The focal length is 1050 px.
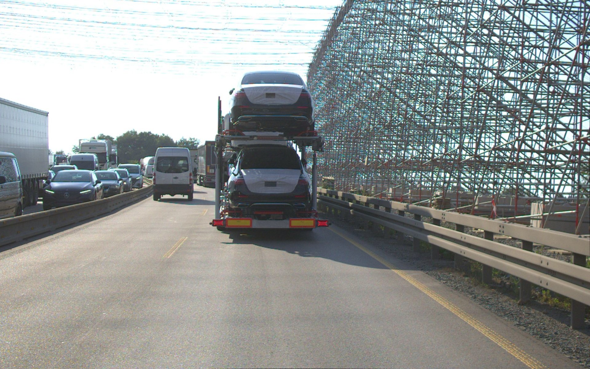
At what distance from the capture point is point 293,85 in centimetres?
2233

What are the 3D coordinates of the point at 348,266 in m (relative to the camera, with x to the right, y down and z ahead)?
(0.88, 1.37, 16.84)

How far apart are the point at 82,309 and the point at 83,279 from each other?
3.08 m

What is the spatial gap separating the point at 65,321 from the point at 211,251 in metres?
9.55

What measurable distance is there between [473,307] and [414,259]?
6357mm

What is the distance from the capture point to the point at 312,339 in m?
9.63

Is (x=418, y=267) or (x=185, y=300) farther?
(x=418, y=267)

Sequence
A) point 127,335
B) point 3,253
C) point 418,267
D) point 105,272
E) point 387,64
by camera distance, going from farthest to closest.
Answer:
1. point 387,64
2. point 3,253
3. point 418,267
4. point 105,272
5. point 127,335

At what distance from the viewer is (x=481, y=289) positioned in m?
13.8

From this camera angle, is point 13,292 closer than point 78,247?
Yes

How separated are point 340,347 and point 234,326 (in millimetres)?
1685

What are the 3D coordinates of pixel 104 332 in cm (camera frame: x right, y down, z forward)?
(-177, 141, 987)

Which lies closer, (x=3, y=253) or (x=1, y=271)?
(x=1, y=271)

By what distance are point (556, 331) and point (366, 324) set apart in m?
1.84

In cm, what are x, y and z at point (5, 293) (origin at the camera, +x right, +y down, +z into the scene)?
(-349, 135, 1278)

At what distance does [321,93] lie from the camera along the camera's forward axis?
22725 millimetres

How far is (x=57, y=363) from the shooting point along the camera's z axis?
8.28 m

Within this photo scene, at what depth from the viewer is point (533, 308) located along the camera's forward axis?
38.9 ft

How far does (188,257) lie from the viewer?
60.3 ft

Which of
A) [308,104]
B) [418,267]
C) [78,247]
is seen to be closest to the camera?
[418,267]

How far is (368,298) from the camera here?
499 inches

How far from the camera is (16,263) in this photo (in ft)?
55.5

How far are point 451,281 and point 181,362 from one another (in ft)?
23.0
